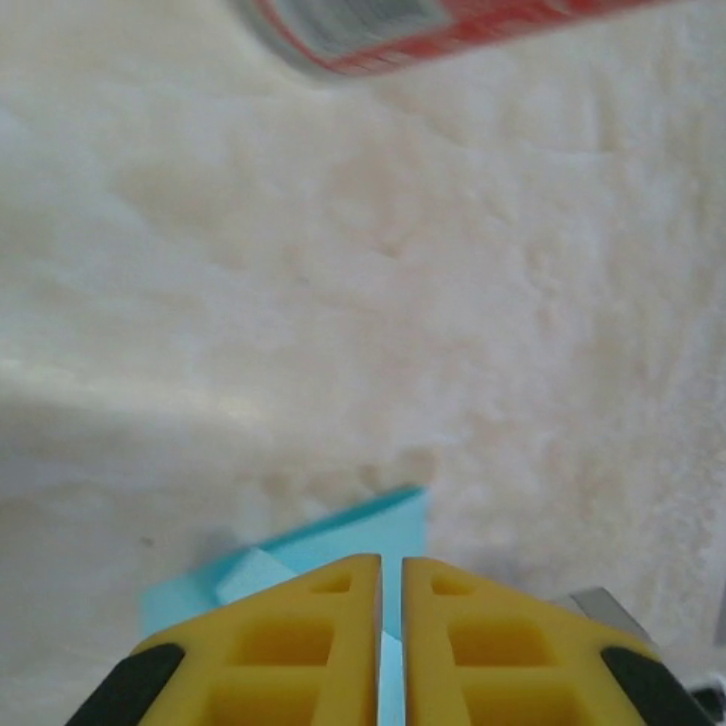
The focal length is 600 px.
the can at (x=342, y=38) lateral offset from jaws - left by 1.1 cm
up-down alignment to the can at (x=342, y=38), tool frame - up by 8.0 cm
the can at (x=342, y=38) offset from fingertips along pointing direction - 7.5 cm
